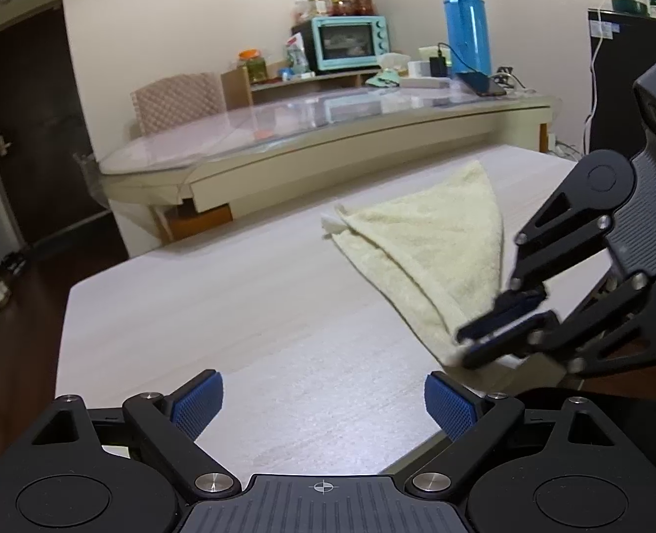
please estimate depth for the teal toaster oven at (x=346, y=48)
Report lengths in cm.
169.8 centimeters
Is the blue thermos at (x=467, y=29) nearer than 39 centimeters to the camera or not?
no
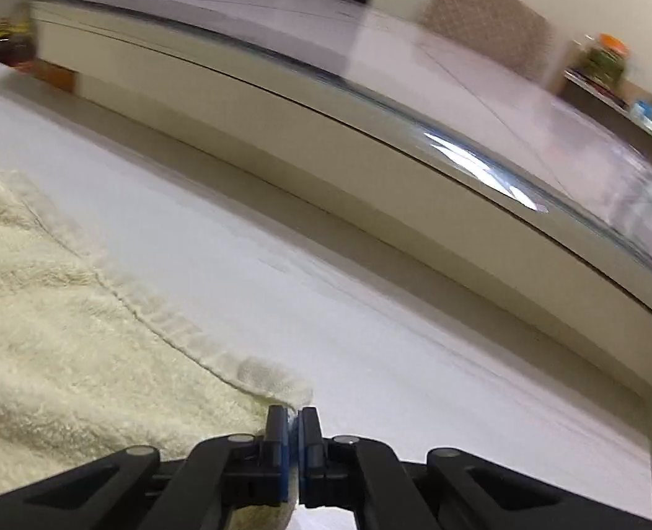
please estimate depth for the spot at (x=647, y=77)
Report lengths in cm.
118.8 centimeters
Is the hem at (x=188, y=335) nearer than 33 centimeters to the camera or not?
yes
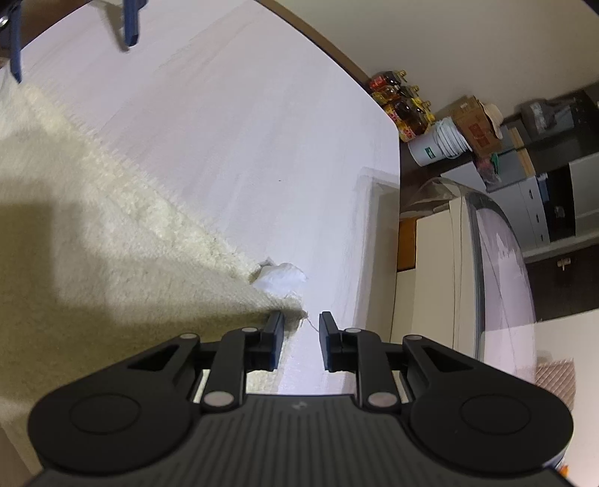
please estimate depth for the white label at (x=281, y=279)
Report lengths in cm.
15.7 centimeters
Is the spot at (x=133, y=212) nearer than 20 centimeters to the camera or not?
yes
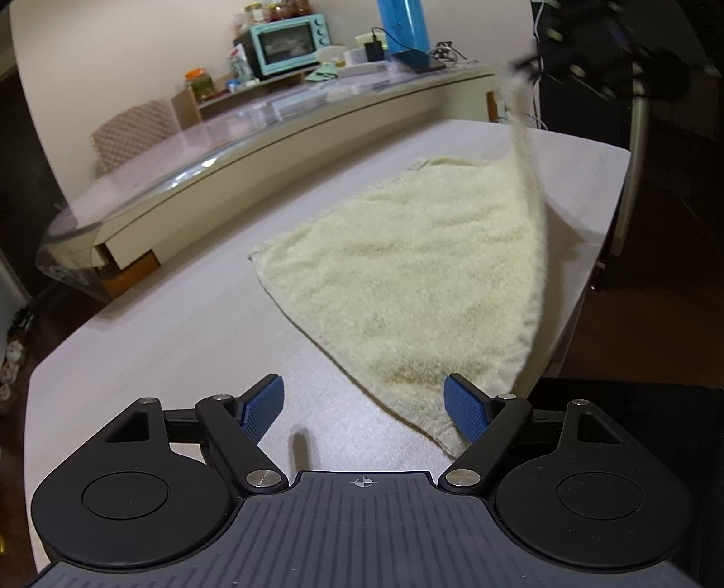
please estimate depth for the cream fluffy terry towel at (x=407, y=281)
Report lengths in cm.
24.2 centimeters
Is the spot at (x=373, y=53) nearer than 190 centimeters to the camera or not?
yes
